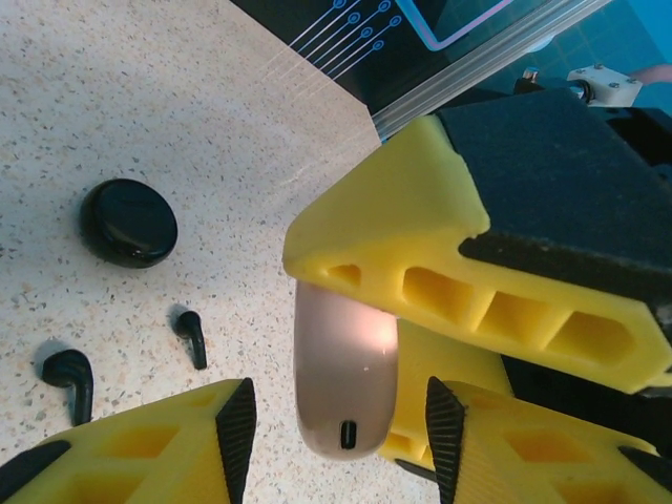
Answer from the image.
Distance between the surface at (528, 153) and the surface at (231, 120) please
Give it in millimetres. 329 millimetres
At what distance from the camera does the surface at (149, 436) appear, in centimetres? 7.0 centimetres
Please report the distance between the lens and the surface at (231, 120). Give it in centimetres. 35.5 centimetres
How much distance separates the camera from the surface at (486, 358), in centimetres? 12.1 centimetres
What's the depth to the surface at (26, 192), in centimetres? 18.8 centimetres
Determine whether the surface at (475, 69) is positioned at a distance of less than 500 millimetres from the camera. no
